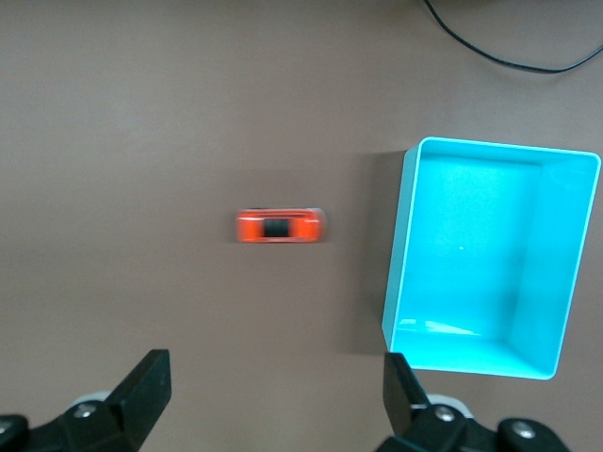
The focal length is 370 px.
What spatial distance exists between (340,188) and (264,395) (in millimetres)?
377

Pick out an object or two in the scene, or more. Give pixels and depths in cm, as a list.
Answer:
- box (399,264): 51.5 cm

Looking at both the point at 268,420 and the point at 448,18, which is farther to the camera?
the point at 268,420

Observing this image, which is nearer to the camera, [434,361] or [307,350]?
[434,361]

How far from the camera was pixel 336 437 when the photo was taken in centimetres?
64.0

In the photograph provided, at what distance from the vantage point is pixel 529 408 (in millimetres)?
633

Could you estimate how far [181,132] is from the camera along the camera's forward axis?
556 millimetres

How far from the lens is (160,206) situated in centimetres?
57.4

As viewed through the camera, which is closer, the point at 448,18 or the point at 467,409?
the point at 448,18

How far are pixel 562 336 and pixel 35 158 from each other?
82.6 cm

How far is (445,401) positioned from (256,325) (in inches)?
13.74

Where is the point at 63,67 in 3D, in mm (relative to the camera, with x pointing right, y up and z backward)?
(-359, 240, -540)

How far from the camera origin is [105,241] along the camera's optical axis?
22.91 inches

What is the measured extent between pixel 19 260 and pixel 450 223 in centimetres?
70.0

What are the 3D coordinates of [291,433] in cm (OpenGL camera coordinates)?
(-2.1, -36.3, -63.8)

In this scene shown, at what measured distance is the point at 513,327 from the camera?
0.61m

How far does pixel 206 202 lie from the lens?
57.3cm

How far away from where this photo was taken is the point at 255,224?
0.54 m
